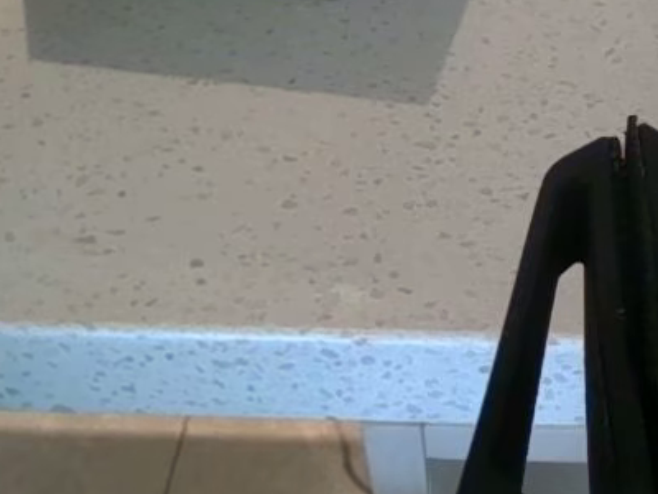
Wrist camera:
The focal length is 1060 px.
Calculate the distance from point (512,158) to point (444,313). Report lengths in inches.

2.4

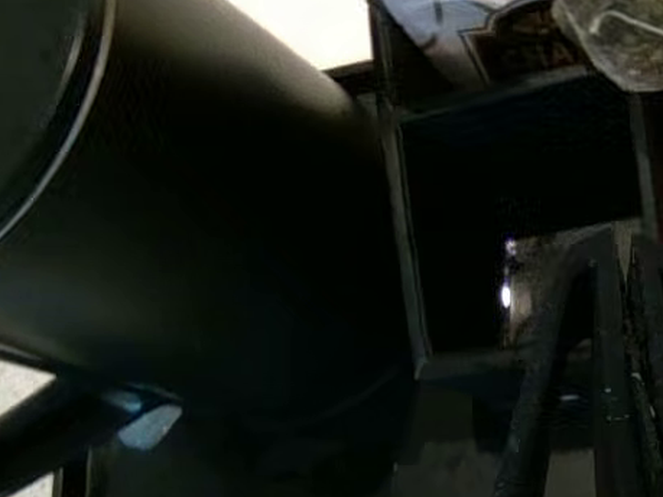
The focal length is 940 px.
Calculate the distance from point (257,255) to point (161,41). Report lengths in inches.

2.8

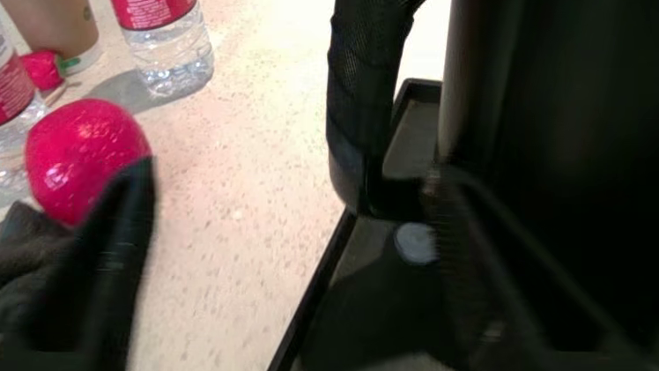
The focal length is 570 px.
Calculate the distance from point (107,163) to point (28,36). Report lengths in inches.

9.9

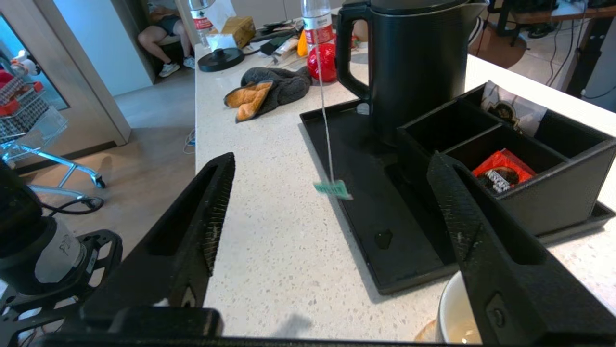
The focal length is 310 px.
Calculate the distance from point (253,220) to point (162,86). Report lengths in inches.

148.6

